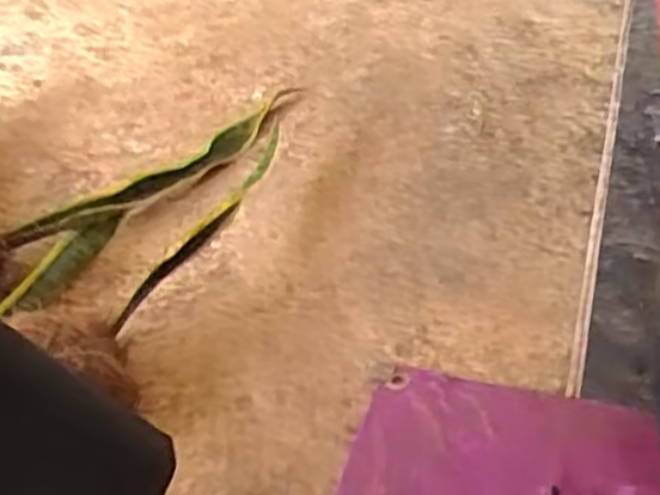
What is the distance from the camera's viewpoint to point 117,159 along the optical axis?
0.98 metres

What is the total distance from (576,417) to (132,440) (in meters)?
0.38

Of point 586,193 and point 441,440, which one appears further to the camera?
point 586,193

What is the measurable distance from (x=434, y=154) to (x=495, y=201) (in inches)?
4.16

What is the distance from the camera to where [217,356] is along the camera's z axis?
76.3 centimetres

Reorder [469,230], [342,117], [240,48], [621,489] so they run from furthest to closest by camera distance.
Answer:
[240,48]
[342,117]
[469,230]
[621,489]

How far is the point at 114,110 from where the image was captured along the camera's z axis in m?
1.06

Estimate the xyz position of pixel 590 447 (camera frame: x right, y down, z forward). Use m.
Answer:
(0.191, 0.147, 0.629)

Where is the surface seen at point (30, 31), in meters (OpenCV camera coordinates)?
(-0.391, -0.286, 1.224)

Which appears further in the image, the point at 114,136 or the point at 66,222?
the point at 114,136

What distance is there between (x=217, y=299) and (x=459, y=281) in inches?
8.55

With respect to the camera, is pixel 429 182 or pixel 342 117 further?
pixel 342 117

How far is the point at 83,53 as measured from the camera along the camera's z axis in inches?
45.94

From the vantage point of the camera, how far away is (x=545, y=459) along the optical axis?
2.063 feet

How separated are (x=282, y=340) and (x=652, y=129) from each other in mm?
448

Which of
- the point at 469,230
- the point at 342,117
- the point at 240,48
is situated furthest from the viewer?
the point at 240,48

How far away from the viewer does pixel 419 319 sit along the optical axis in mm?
752

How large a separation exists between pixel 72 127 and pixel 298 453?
20.88 inches

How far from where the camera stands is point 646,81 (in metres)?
0.94

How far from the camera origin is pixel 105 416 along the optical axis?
381mm

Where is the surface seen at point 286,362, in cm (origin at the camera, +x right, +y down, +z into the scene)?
(-3.4, 9.5, 74.1)

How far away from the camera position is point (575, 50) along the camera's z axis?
3.340 feet

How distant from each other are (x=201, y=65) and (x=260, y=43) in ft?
0.28
